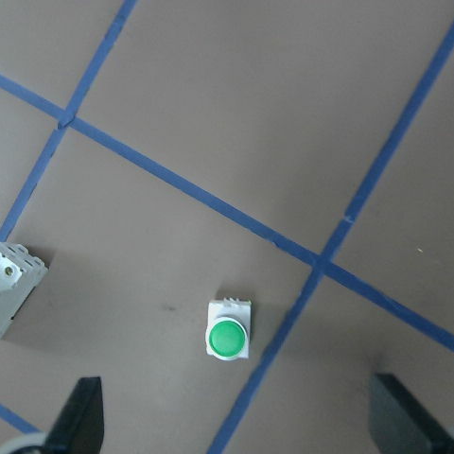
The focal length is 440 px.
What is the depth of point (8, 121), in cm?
37.1
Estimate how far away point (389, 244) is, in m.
0.333
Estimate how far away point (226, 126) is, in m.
0.349
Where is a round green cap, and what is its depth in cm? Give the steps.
Pixel: (226, 338)
Edges: (214, 326), (240, 351)
Size in pixels = sqrt((240 - 214)^2 + (351 - 326)^2) = 36 px
Physical size ≈ 2.5 cm
Distance from the camera = focal length * physical size / size in pixels = 440 * 2.5 / 36 = 30.6 cm
